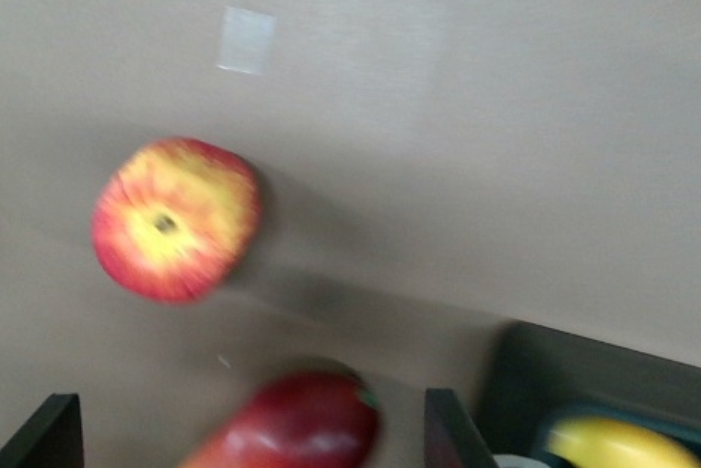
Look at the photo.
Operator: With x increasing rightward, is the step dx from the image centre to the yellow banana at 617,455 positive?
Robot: Yes
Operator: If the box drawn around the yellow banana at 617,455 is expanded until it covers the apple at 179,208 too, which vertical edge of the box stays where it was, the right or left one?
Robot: Right
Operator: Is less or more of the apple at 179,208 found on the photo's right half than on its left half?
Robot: Less
